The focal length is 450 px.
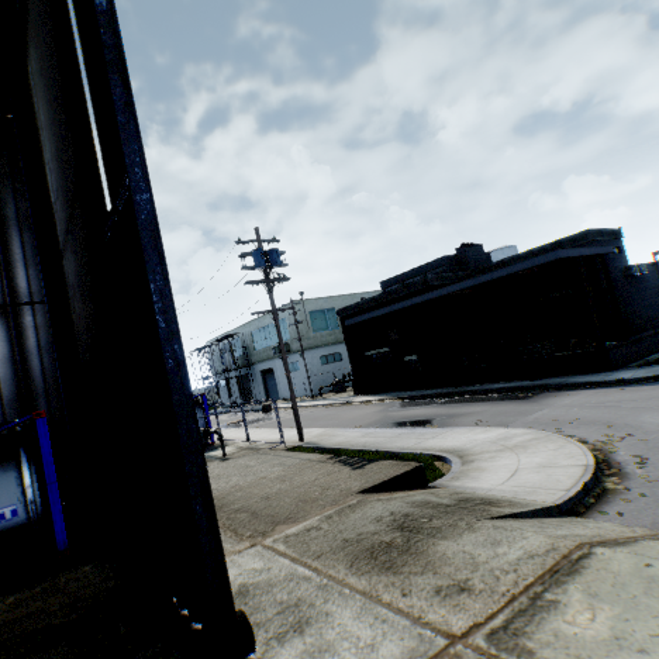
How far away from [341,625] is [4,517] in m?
7.59

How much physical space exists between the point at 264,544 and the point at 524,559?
4032 mm

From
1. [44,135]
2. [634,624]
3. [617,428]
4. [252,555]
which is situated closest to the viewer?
[634,624]

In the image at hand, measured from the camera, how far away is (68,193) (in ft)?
23.9

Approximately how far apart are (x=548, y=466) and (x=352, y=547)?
5.56 metres

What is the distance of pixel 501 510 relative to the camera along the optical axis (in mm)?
7542

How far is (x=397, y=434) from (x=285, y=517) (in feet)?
30.2

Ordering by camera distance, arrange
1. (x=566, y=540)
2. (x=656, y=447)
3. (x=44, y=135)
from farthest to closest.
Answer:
(x=656, y=447), (x=44, y=135), (x=566, y=540)

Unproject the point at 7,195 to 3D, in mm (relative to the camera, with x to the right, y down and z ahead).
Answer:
(-8623, -3591, 11455)

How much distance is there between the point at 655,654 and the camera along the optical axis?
3675mm

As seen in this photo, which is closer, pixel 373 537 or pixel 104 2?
pixel 104 2

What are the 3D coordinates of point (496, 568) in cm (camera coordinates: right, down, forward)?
(191, 276, 536)

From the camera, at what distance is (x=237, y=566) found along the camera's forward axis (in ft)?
22.2

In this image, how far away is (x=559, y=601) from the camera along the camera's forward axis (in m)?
4.53

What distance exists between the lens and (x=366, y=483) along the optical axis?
9776 millimetres

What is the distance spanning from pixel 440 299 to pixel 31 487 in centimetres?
2463

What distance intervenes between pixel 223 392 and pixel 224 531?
57934 mm

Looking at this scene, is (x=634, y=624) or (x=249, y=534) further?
(x=249, y=534)

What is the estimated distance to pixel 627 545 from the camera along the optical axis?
5596mm

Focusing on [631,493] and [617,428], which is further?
[617,428]

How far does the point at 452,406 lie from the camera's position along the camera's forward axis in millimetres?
22461

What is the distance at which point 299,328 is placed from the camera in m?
45.9

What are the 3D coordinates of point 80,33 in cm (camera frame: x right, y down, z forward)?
(-323, -384, 562)
